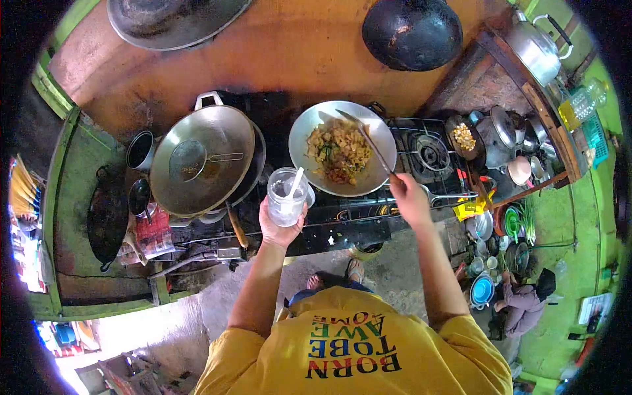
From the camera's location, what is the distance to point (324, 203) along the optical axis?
27.24 inches

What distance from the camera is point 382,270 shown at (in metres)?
1.316

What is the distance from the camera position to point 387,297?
49.81 inches

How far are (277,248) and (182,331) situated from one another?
1692mm

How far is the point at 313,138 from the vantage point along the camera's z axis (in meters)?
0.684

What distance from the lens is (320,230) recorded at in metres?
0.744

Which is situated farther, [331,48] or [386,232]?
[386,232]

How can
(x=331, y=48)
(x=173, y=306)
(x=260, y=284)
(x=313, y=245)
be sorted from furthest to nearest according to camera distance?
(x=173, y=306), (x=313, y=245), (x=331, y=48), (x=260, y=284)

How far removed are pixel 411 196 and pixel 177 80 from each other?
80.3 centimetres

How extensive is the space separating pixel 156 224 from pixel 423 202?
861mm

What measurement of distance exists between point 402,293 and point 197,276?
1478 millimetres

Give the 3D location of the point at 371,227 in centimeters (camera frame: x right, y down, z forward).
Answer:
(19.8, 13.5, 77.5)

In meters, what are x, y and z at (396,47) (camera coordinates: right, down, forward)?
(0.203, -0.389, 0.410)

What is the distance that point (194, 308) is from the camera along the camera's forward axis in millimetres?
1270

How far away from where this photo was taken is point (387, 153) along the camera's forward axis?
2.128ft

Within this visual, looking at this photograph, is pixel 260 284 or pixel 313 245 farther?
pixel 313 245

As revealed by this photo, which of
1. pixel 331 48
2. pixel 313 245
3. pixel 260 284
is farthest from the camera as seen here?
pixel 313 245

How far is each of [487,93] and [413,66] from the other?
70.9cm

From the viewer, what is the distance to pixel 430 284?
35.3cm

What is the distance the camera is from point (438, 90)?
0.715m

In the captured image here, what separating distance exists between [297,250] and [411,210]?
1.651 feet

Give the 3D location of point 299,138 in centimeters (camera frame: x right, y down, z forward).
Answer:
(-6.9, -17.6, 64.1)

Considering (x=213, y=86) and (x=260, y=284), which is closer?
(x=260, y=284)
